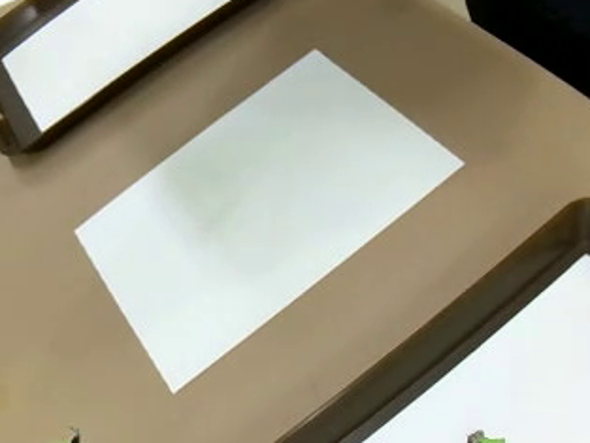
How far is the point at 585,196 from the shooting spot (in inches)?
19.62

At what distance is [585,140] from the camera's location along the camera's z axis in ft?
1.723

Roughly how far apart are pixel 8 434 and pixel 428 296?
1.203ft

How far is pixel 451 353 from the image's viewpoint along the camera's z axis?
0.456 m

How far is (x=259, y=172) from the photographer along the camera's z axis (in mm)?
602

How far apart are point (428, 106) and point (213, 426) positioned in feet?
1.071

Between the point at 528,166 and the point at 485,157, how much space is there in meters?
0.037

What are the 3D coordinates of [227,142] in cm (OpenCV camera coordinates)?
(-6.3, -7.4, 63.3)

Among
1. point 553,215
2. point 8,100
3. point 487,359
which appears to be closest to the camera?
point 487,359

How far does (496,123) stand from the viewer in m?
0.559

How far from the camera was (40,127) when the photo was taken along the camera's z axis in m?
0.722

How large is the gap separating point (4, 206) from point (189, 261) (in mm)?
250

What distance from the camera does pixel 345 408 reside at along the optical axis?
1.445 feet

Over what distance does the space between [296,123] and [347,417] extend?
28.6cm

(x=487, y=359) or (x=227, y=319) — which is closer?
(x=487, y=359)

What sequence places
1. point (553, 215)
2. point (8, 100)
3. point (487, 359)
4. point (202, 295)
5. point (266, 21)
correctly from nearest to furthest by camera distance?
1. point (487, 359)
2. point (553, 215)
3. point (202, 295)
4. point (266, 21)
5. point (8, 100)

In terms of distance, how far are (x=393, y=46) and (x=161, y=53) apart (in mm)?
245

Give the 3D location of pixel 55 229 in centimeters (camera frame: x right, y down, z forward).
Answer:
(-23.4, 0.6, 63.9)

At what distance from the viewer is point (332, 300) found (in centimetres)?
51.3

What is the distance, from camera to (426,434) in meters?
0.433

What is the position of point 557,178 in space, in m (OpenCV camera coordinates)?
(0.209, -0.036, 0.516)

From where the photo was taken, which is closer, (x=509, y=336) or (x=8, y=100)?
(x=509, y=336)

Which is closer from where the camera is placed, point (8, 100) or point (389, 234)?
point (389, 234)
